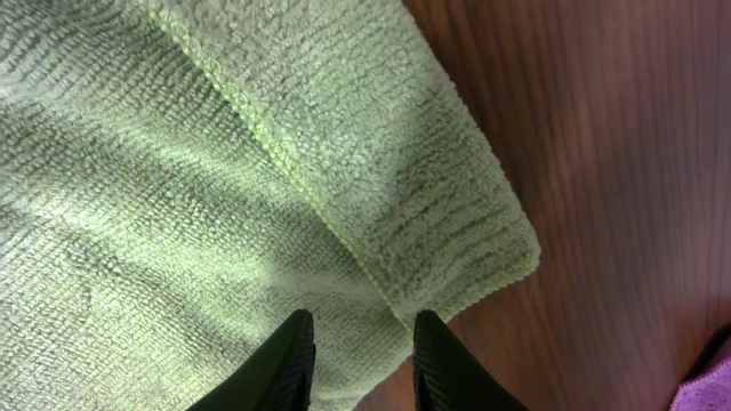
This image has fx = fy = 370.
Q1. In which direction and by how much should the end effector translate sideways to align with the green cloth at pixel <252, 177>?
A1. 1.1 inches left

Q2. For alignment with the purple cloth at pixel <704, 393>, how should the TCP move across and up or down in its own frame?
A2. 8.5 inches right, 5.3 inches down

Q3. Please report the up or down distance, in the wrist camera image, between the gripper's pointing line and the green cloth at pixel <252, 177>.
A3. 1.5 inches up

Q4. Is the gripper going to be short of the purple cloth at pixel <704, 393> even after moving 3 inches in the direction it points? (Y/N)
A4. Y

Q5. how far do I still have to push forward to be even with the green cloth at pixel <252, 177>
A5. 0.7 inches

